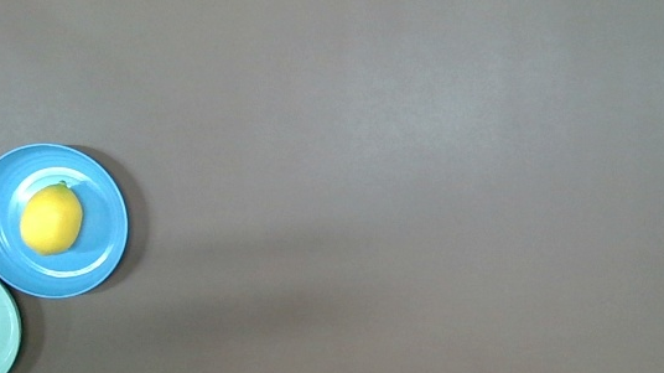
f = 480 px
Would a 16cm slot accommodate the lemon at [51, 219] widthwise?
yes
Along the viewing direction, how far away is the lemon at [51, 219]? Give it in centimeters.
roughly 56.3cm
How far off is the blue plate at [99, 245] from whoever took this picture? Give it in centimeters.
roughly 62.1cm
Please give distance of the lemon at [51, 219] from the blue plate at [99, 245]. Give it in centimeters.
roughly 7.2cm
